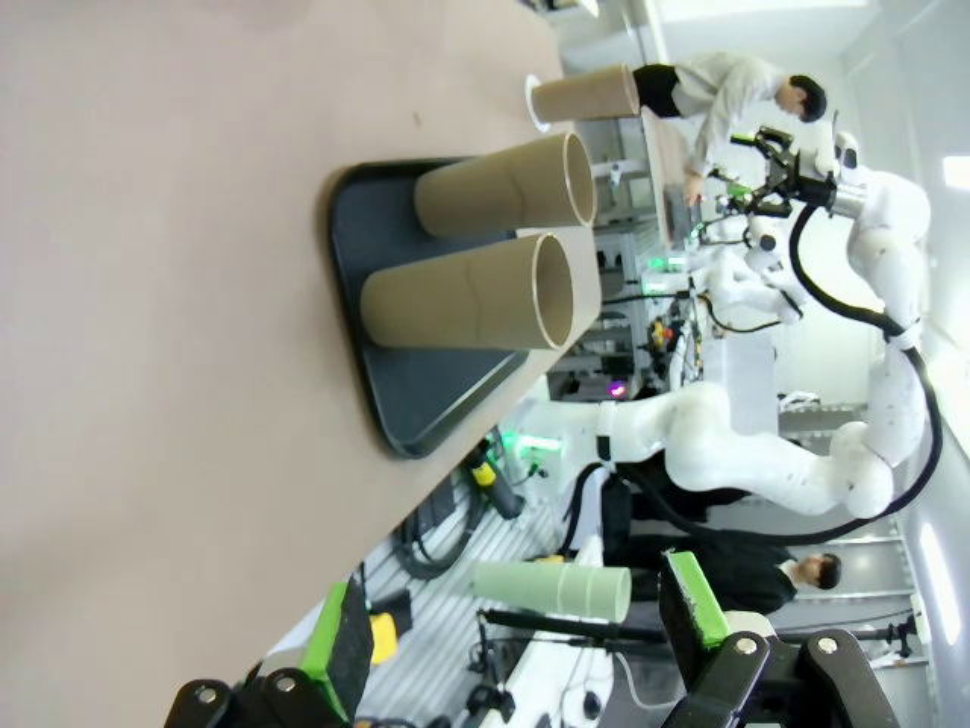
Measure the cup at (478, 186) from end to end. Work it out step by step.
Physical size ≈ 16.8 cm
Edges: (415, 191), (591, 178)
Apparent size = sqrt((591 - 415)^2 + (191 - 178)^2) = 176 px
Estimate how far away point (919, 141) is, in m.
2.782
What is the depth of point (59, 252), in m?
0.220
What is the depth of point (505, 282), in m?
0.368
